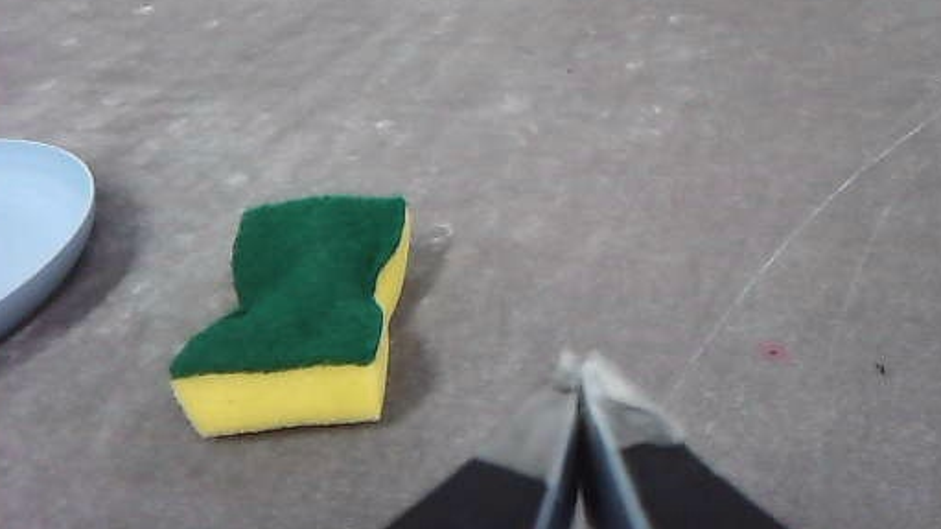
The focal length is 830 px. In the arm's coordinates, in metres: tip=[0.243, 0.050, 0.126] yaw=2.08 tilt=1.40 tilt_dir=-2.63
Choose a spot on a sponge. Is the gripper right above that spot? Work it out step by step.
Sponge: at (308, 312)
Going straight down, the gripper lands: below the picture
Error right in the picture ≈ -0.095 m
Error up in the picture ≈ 0.129 m
Picture right, in the arm's axes = (cos(yaw), sin(yaw)) = (cos(2.08), sin(2.08)) = (-0.487, 0.873)
Picture up, in the arm's axes = (-sin(yaw), cos(yaw)) = (-0.873, -0.487)
Move = error right × picture right + error up × picture up = -0.095 × (-0.487, 0.873) + 0.129 × (-0.873, -0.487) = (-0.066, -0.146) m
Goal = tip + move = (0.243, 0.050) + (-0.066, -0.146) = (0.177, -0.096) m
Distance to move = √((-0.066)² + (-0.146)²) = 0.160 m
Lined up (within 0.02 m)? 0.160 ≥ 0.02, so no
